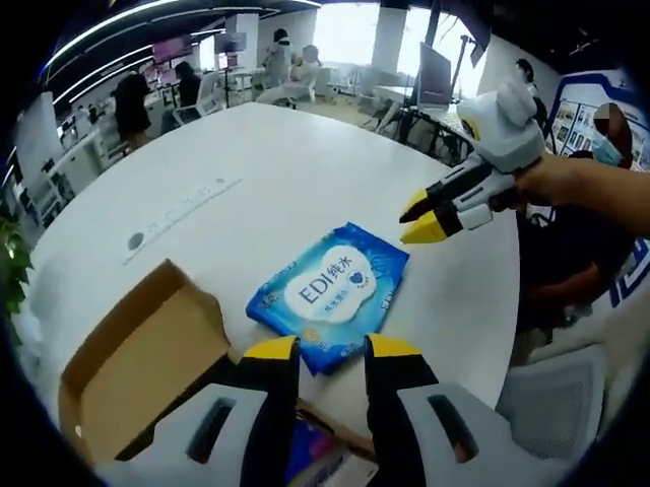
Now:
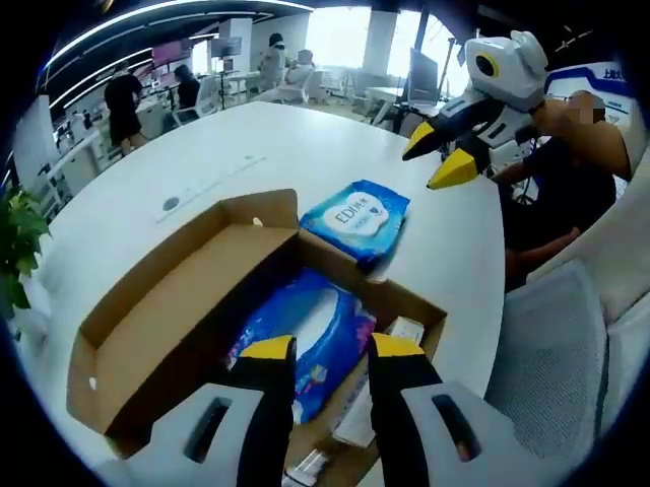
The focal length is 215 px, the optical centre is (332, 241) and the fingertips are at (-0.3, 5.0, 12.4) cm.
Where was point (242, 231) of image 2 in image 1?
[185, 310]
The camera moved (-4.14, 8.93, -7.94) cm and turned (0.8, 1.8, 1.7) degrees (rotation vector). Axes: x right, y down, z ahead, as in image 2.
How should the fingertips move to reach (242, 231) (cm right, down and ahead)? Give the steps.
Same point in image 1: (185, 310)
Lens distortion: too large to triangulate
Depth ≈ 24.4 cm
Right of the camera ≈ -11.0 cm
Down from the camera ≈ -1.2 cm
From the fingertips = (right, down, depth) − fingertips = (-11.0, -1.2, 24.4) − (-0.3, 5.0, 12.4) = (-10.7, -6.2, 12.0) cm
Between the fingers? no
